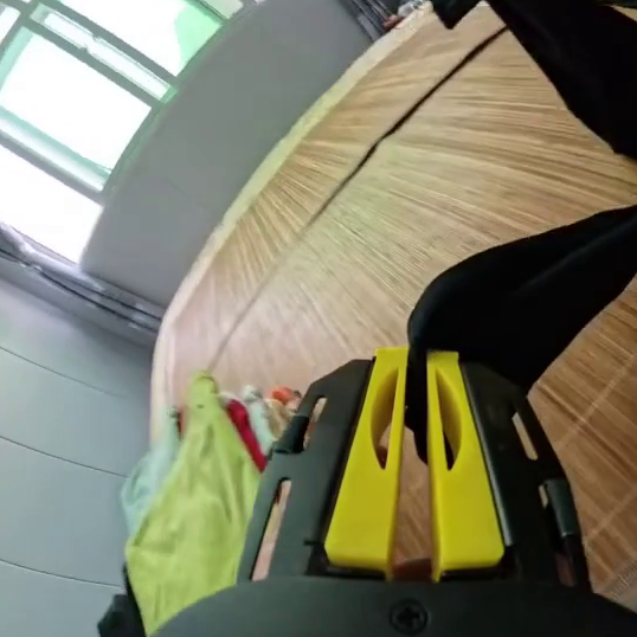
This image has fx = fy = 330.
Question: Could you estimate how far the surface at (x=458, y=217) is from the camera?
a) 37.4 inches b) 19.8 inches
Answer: b)

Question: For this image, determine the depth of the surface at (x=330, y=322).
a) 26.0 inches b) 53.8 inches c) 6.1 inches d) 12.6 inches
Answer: a)

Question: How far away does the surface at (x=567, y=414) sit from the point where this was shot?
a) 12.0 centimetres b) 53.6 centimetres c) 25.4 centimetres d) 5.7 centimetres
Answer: c)

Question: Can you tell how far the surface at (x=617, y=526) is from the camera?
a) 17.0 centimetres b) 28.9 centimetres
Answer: a)

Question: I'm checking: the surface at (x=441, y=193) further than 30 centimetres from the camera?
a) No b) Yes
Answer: b)

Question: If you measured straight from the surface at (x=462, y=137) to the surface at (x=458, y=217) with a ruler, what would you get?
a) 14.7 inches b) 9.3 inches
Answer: b)

